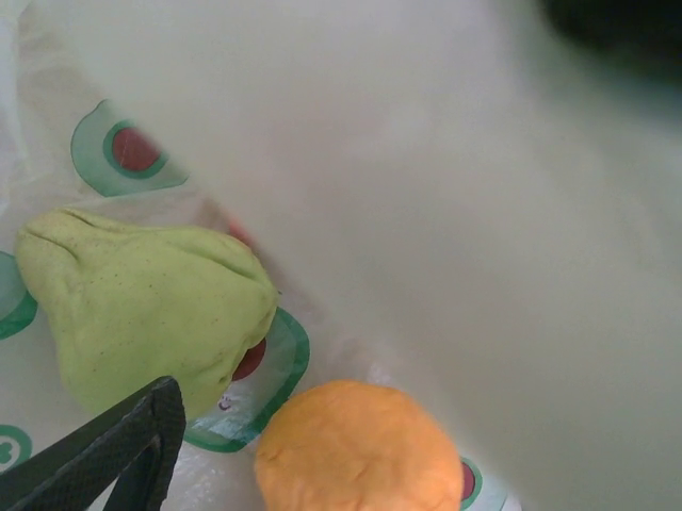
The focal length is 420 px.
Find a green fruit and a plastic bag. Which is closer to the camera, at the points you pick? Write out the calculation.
Green fruit: at (145, 303), depth ≈ 12.4 cm
Plastic bag: at (71, 149), depth ≈ 16.3 cm
Depths: 12.4 < 16.3
Closer: green fruit
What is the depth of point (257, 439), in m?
0.159
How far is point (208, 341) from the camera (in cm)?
12.6
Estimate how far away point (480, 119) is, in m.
0.250
